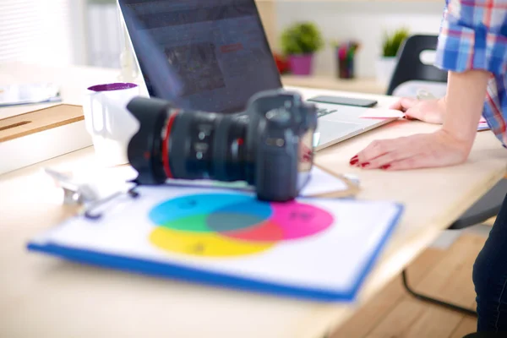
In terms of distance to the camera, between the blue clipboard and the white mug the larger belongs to the white mug.
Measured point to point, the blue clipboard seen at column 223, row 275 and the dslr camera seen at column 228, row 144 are 19.4 cm apart.
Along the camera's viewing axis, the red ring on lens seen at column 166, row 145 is 101.6 cm out.
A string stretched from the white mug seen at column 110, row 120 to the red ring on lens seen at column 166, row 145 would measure 17.1 cm.
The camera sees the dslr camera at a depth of 100.2 cm.
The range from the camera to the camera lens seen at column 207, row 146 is 100.8 cm.
